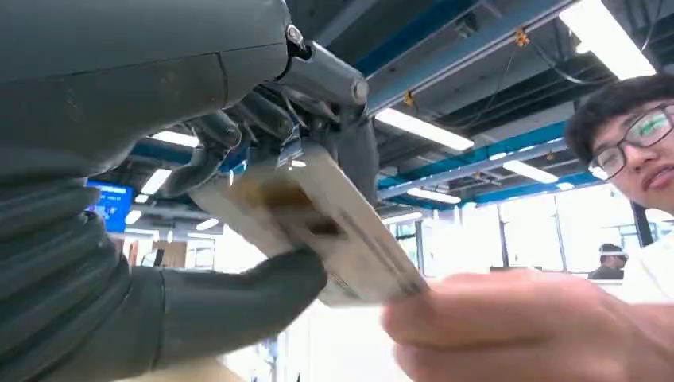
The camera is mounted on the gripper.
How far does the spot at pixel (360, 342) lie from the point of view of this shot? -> 382 millimeters
